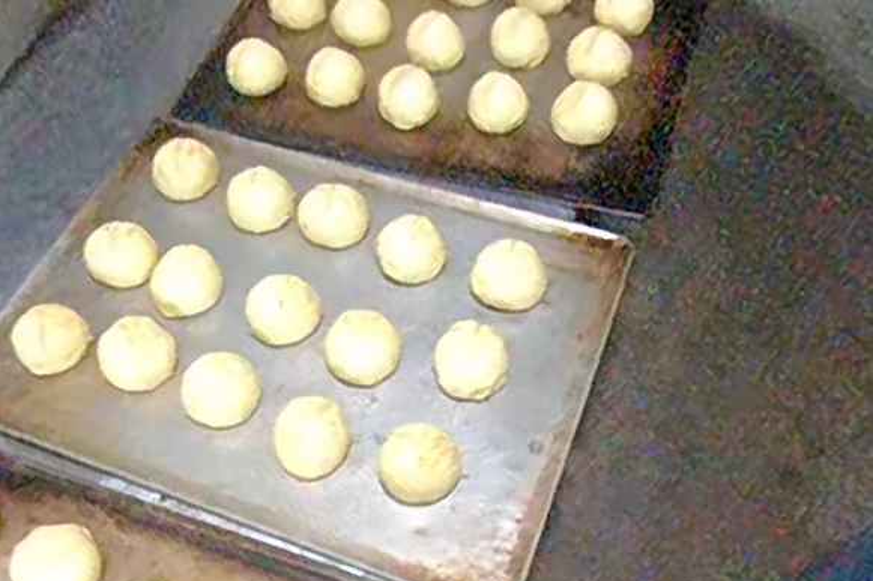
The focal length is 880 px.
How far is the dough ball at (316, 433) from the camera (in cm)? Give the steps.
Opposite edges: (311, 395), (311, 481)
True span ≈ 6.0 cm
Apparent span = 481 − 395 = 86 px
Depth = focal length × true span / apparent span = 880 × 6.0 / 86 = 61.4 cm
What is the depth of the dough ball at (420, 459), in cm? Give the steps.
Opposite edges: (378, 465), (462, 465)
True span ≈ 5.7 cm
Apparent span = 462 − 378 = 84 px
Depth = focal length × true span / apparent span = 880 × 5.7 / 84 = 59.7 cm
